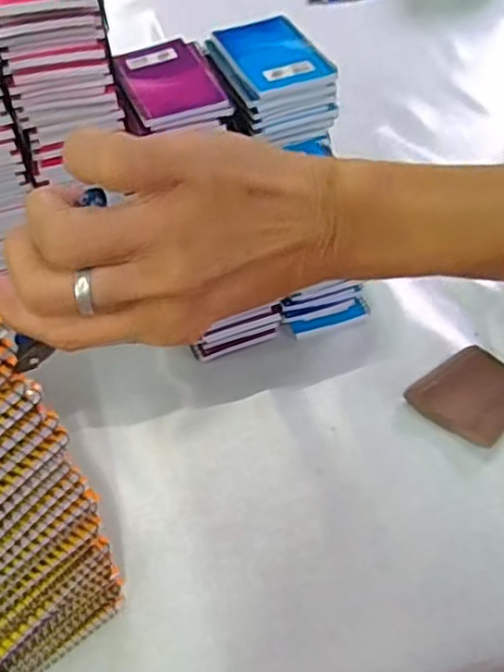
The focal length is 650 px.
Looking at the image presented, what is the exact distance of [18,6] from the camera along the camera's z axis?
0.569 metres

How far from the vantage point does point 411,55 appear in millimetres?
1103

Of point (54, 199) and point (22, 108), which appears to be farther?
point (22, 108)

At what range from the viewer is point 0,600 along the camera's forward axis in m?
0.365

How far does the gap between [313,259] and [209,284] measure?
0.049 m

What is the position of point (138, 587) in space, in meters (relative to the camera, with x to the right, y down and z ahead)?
(-0.093, 0.205, 0.501)

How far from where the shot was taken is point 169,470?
57.5 centimetres

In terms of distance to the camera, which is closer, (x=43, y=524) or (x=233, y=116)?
(x=43, y=524)

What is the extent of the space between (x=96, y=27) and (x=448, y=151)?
0.486 m

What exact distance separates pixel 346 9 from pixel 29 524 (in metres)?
1.092

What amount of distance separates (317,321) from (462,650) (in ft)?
1.166

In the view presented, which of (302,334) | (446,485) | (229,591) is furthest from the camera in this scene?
(302,334)

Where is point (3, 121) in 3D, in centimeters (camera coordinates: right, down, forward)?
(-22.8, -19.0, 63.0)

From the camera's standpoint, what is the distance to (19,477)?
13.20 inches

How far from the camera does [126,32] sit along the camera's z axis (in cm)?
120.4

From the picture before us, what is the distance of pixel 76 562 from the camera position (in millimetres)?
407

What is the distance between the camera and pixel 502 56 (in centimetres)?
107.9

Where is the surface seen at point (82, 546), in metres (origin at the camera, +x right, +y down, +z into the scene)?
(-0.111, 0.139, 0.407)

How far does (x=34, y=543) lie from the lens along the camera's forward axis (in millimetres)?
368

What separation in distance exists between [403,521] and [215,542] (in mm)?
163

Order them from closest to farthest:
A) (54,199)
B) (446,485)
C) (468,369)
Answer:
1. (54,199)
2. (446,485)
3. (468,369)

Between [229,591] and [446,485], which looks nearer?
[229,591]

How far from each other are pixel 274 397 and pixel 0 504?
1.114 ft
